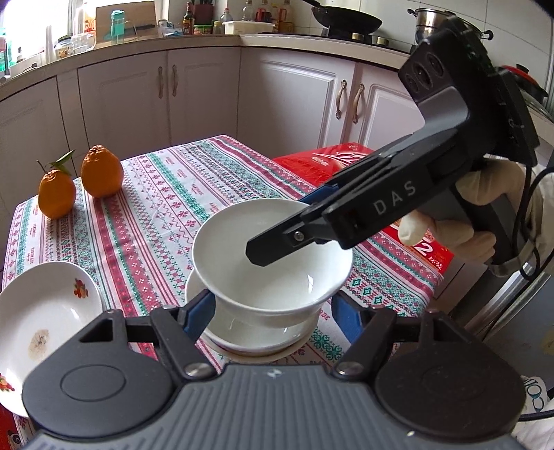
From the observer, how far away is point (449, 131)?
10.1cm

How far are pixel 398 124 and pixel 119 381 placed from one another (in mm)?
844

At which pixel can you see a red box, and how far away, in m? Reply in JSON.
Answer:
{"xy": [332, 163], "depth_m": 0.574}

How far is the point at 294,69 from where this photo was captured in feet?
2.789

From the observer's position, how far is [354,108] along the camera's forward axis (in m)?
0.759

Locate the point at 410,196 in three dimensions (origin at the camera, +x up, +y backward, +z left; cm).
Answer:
(1.5, -9.5, -5.6)

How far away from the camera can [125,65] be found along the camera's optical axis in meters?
0.708

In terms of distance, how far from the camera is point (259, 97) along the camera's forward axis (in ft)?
3.506

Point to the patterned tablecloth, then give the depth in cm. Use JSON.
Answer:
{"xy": [166, 208], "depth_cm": 37.8}

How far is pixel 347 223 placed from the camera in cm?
10.3

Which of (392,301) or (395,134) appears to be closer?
(392,301)

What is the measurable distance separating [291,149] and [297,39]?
468 millimetres

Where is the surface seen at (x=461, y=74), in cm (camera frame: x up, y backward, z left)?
(8.4, -9.0, -9.8)

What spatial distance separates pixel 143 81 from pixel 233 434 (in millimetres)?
1129

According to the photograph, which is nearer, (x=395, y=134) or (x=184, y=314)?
(x=184, y=314)

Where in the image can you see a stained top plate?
(42,325)

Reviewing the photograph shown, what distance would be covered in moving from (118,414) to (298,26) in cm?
175.3

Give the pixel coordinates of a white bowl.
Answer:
(274, 267)

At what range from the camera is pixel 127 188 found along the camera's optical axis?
410mm

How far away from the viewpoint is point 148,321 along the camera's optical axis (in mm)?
92

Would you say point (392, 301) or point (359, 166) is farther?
point (392, 301)
